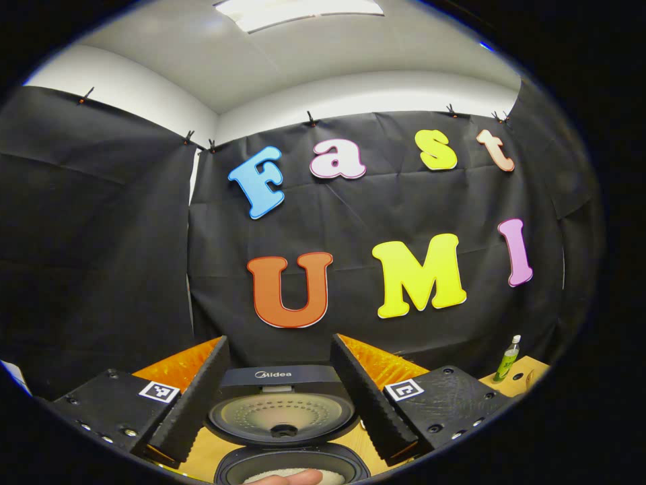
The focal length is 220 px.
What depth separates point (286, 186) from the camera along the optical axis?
826 mm

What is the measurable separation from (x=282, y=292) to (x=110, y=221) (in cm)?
69.6

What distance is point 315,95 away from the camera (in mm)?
1484

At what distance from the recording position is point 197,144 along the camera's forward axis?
0.87 m

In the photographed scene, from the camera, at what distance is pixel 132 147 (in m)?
0.52

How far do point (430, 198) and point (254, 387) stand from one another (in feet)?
2.74

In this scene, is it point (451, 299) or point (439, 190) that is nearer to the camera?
point (451, 299)

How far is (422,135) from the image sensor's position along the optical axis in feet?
2.60

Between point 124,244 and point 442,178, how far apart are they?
48.43 inches

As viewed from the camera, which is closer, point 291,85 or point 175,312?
point 175,312

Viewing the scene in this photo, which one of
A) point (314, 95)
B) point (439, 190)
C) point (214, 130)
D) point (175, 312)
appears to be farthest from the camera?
point (214, 130)

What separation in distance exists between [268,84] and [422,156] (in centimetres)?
172.1

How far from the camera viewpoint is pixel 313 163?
832mm

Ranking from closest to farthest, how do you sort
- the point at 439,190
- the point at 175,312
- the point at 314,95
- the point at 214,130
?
the point at 175,312, the point at 439,190, the point at 314,95, the point at 214,130

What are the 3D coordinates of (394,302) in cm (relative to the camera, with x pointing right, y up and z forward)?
(25.2, -22.6, 68.1)

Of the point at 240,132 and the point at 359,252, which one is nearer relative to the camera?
the point at 359,252

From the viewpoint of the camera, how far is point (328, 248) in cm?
75.7

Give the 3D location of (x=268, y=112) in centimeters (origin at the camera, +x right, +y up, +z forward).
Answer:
(-42.4, 130.8, 152.1)

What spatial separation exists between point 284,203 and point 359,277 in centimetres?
42.3

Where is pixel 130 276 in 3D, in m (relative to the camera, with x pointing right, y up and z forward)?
(-0.642, -0.132, 0.498)

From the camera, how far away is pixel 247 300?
0.72 meters

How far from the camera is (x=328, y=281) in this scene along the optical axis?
72.3cm

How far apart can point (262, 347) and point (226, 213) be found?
62.2 centimetres
